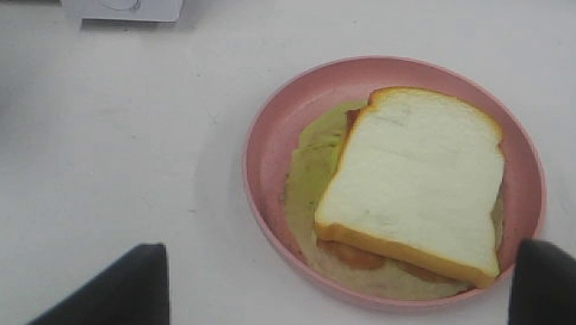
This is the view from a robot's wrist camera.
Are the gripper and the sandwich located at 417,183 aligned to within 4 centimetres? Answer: No
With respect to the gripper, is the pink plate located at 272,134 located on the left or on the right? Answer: Left
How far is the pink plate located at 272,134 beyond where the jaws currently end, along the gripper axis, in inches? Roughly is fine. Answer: 12 inches
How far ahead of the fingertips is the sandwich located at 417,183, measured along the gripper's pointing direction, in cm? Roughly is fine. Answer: 24 centimetres
